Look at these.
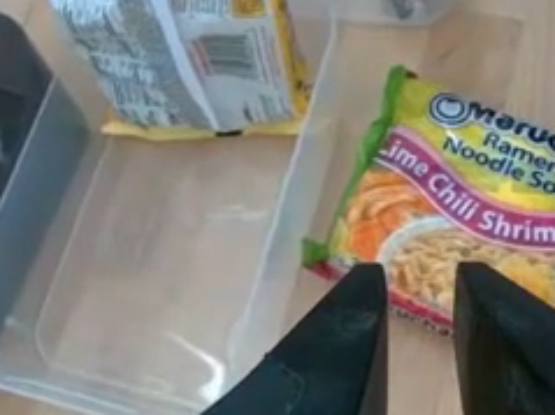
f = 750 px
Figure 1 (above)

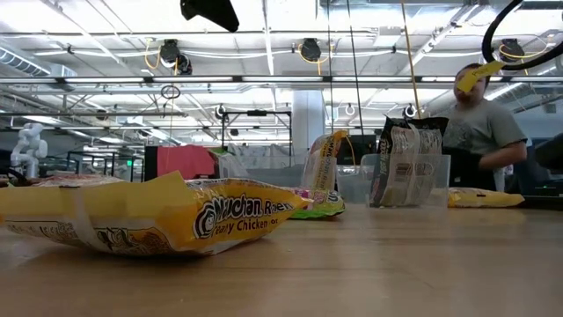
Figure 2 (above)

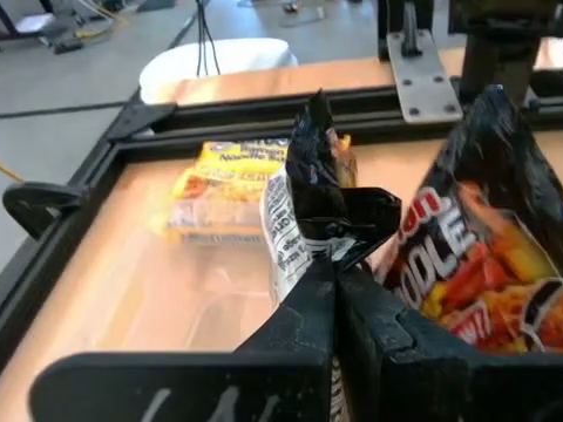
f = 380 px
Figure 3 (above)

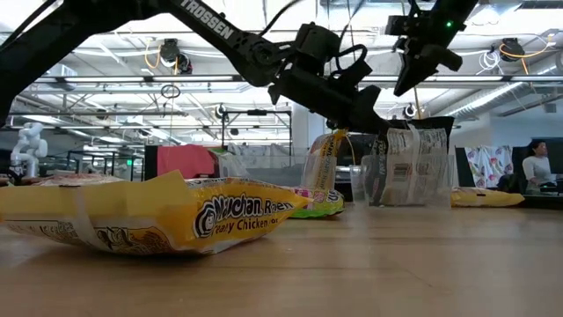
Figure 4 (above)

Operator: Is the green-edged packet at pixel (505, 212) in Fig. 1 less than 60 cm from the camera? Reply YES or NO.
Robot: YES
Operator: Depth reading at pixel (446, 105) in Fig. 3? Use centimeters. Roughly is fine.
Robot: 33
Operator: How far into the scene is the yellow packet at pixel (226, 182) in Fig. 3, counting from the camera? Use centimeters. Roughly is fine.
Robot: 29
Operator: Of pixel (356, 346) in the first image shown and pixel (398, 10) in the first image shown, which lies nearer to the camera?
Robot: pixel (356, 346) in the first image shown
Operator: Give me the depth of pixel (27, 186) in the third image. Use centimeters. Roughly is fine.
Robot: 33
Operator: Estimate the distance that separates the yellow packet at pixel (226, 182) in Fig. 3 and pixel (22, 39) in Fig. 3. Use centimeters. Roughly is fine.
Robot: 394
